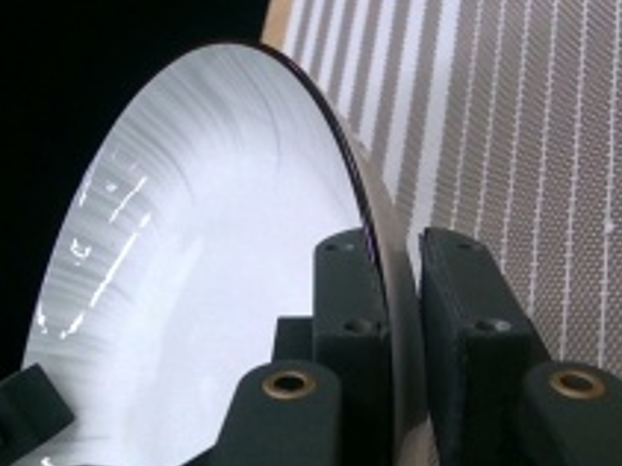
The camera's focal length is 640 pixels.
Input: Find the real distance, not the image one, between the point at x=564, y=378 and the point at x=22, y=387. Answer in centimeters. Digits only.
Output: 18.4
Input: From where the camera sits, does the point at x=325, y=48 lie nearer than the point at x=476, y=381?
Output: no
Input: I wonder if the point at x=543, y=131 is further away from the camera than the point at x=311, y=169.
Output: yes
